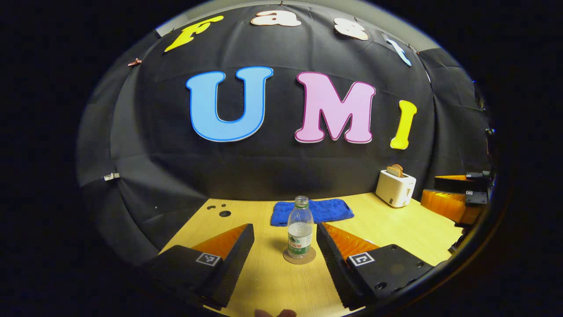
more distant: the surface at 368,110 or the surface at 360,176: the surface at 360,176
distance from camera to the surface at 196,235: 38cm
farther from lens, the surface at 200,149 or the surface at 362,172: the surface at 362,172
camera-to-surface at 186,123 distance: 45cm
